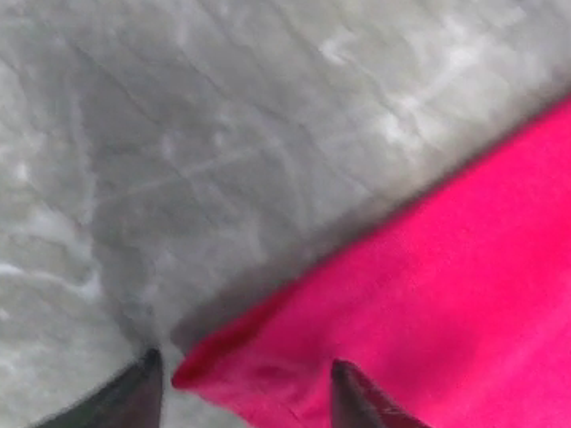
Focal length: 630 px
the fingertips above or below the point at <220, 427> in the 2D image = Above
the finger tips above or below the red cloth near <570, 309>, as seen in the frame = Below
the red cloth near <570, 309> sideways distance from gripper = Right: 81 mm
